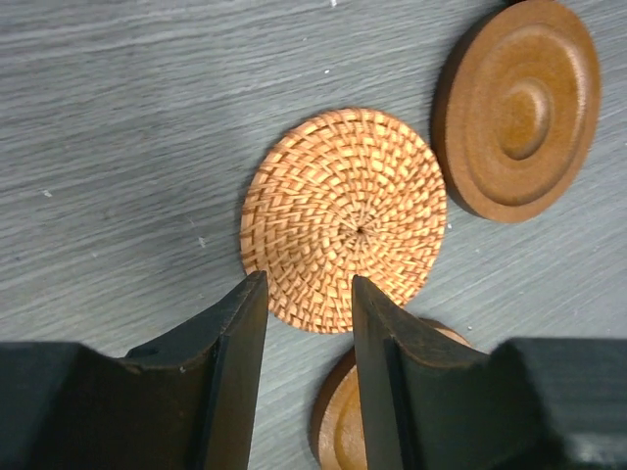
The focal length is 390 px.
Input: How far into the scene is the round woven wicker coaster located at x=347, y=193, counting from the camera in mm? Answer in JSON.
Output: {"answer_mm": 172}
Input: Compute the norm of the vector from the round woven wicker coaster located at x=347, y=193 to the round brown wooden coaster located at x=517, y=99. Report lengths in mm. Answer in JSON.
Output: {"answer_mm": 107}
